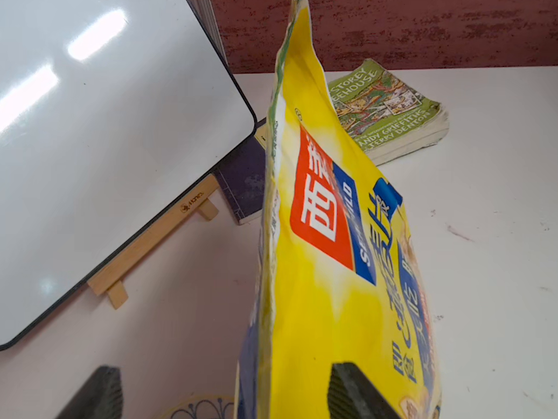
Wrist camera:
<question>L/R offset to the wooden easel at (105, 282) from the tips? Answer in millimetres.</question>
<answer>left 132</answer>
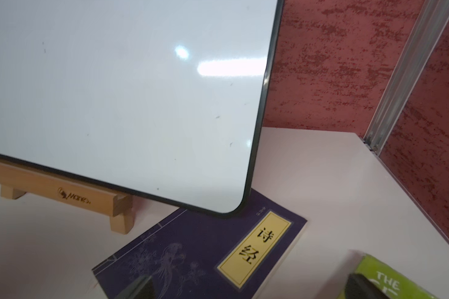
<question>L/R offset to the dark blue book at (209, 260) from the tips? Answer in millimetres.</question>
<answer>left 39</answer>
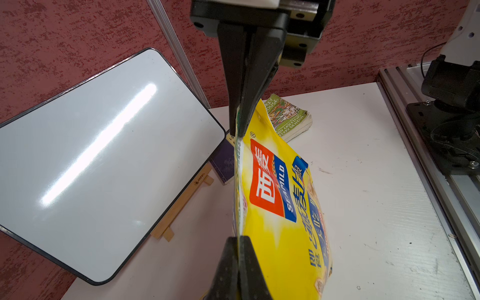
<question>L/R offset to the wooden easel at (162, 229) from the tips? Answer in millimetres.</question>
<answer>left 162</answer>
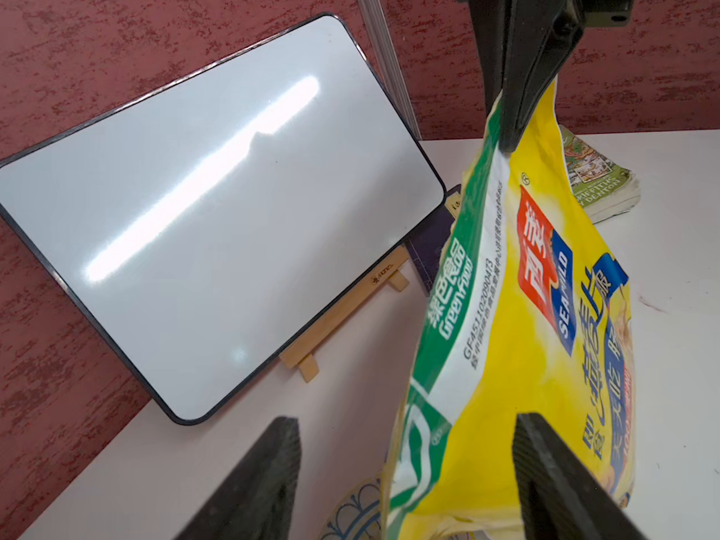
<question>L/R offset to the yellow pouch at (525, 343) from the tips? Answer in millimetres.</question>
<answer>right 53</answer>
